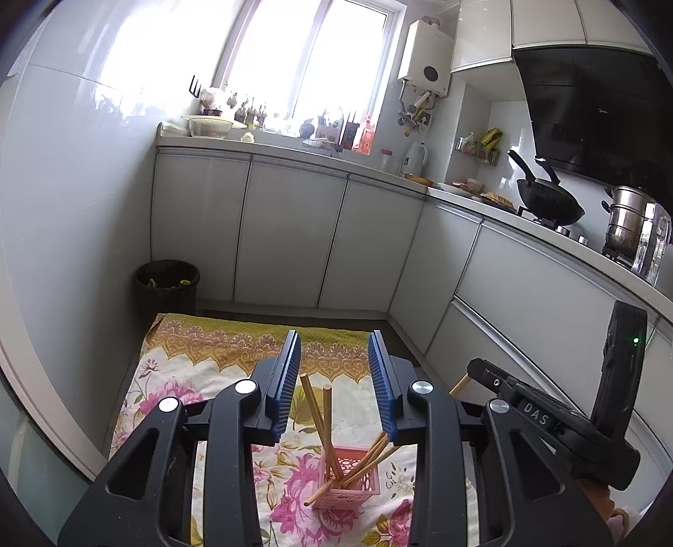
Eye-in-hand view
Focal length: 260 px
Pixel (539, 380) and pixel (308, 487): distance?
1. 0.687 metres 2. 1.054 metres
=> 1
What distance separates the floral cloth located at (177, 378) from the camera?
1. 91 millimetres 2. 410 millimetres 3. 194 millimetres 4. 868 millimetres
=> 2
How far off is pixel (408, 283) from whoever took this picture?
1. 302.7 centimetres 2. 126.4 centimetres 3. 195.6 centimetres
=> 2
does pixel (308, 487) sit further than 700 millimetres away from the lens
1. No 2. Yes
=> 1
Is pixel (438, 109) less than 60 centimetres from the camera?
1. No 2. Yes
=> 1
